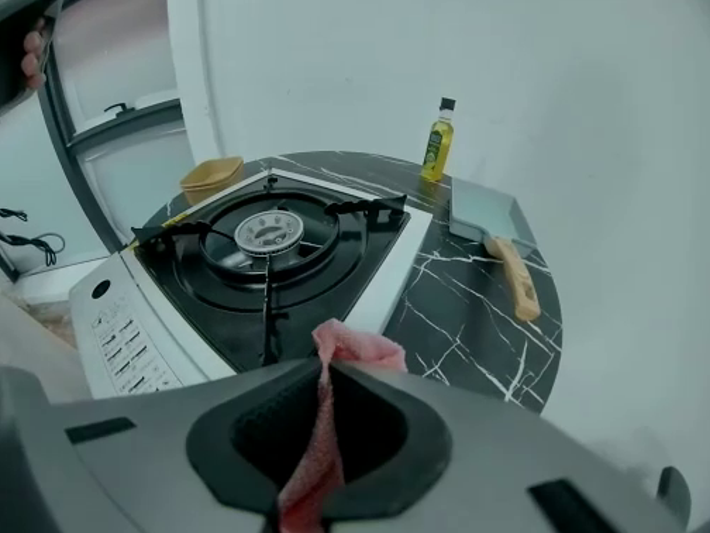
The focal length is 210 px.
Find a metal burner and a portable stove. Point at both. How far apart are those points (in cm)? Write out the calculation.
Metal burner: pixel (266, 231), depth ≈ 21.5 cm
Portable stove: pixel (320, 271), depth ≈ 16.5 cm
Difference across the image ≈ 6.9 cm
Depth difference = 21.5 - 16.5 = 5.0 cm
Total distance = √(difference across the image² + depth difference²) = √(6.9² + 5.0²) = 8.5 cm
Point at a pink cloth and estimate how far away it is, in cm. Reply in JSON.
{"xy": [359, 350], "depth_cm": 11.1}
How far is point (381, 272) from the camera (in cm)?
16.3
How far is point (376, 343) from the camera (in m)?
0.113
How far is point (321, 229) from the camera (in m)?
0.207
